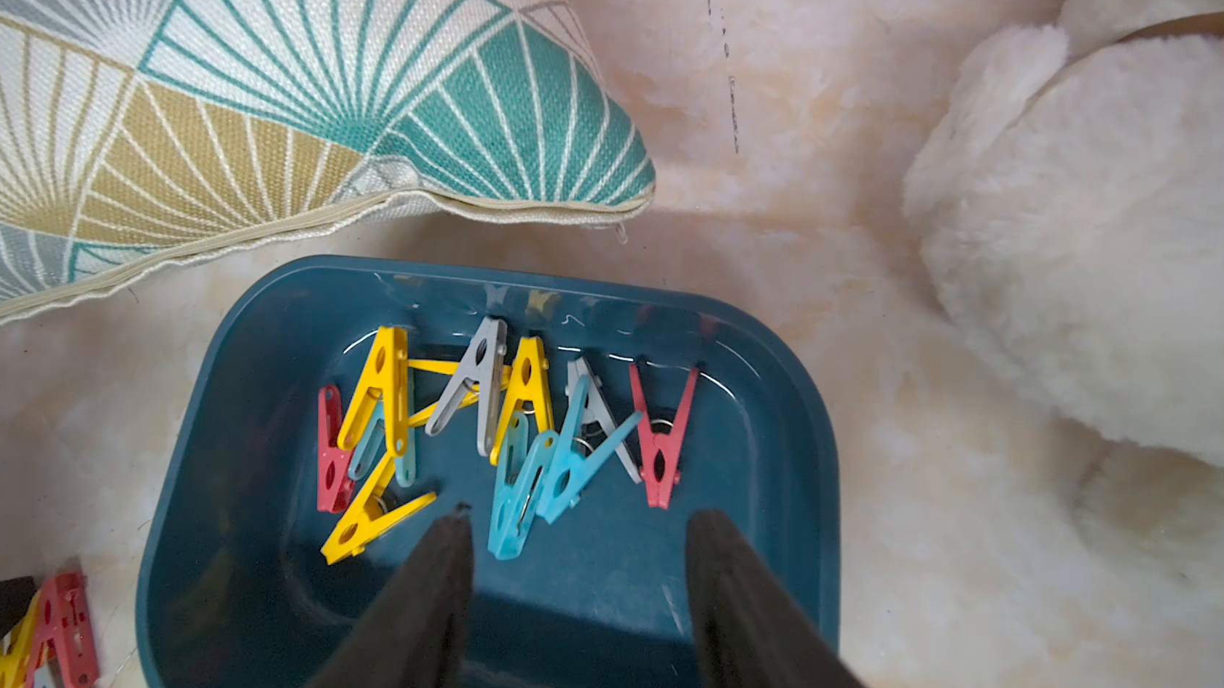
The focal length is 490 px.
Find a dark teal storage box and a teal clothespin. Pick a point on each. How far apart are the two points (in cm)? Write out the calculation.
Dark teal storage box: pixel (245, 606), depth ~ 21.4 cm
Teal clothespin: pixel (570, 464), depth ~ 20.5 cm
Offset across the image ~ 15.5 cm
Depth offset = 21.4 - 20.5 = 0.9 cm
Straight-line distance = sqrt(offset across the image**2 + depth offset**2) = sqrt(15.5**2 + 0.9**2) = 15.5 cm
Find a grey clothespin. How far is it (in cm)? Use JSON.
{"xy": [594, 413], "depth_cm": 22.0}
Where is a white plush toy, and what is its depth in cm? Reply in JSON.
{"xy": [1085, 185], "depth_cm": 13.0}
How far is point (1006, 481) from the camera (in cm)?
19.4
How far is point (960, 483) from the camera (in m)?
0.20
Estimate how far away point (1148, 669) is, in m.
0.17
